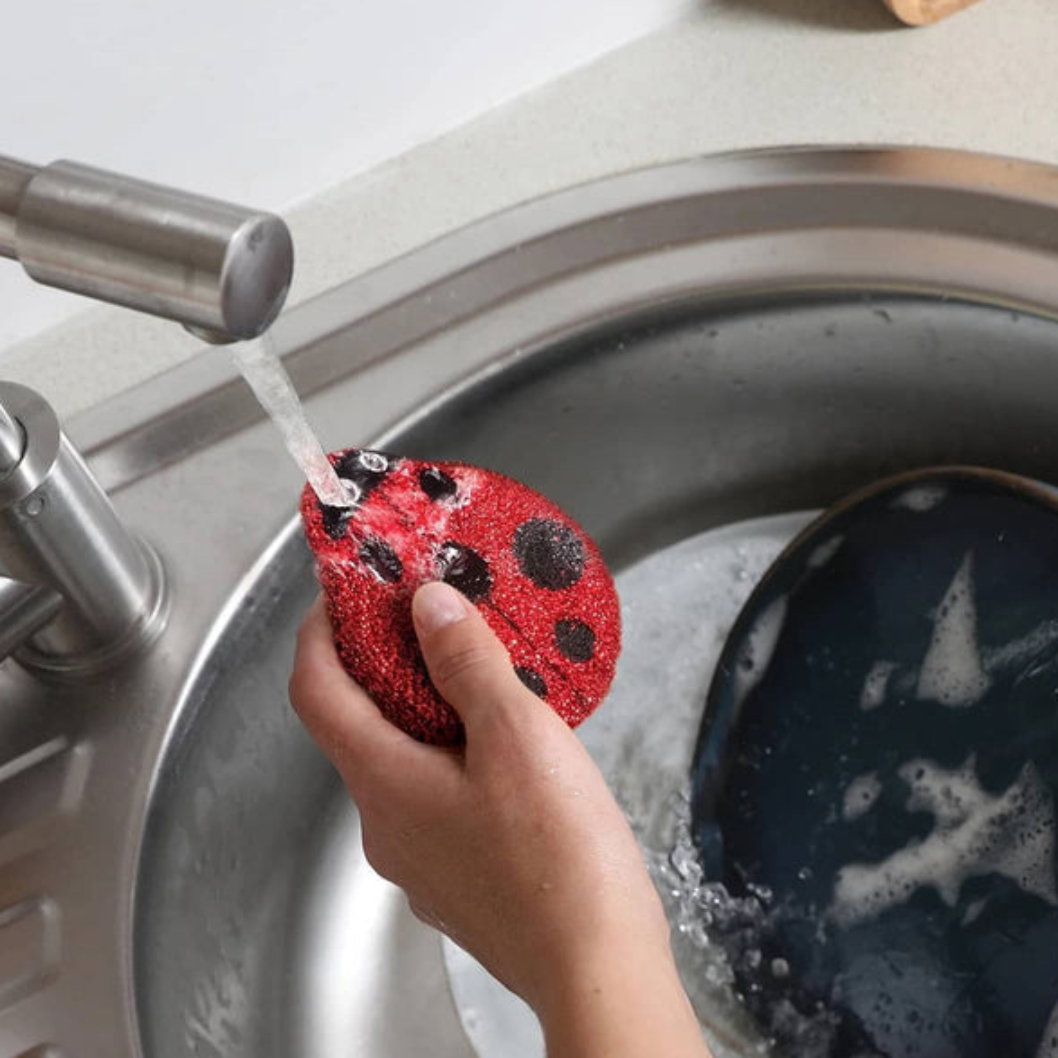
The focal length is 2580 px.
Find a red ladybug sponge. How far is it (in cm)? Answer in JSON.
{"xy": [478, 563], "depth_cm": 74.0}
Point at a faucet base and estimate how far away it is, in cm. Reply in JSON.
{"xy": [49, 543], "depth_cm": 76.8}
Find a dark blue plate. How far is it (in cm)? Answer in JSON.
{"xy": [939, 801], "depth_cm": 85.2}
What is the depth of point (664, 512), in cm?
93.5
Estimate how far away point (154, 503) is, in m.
0.838
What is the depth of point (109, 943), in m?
0.778
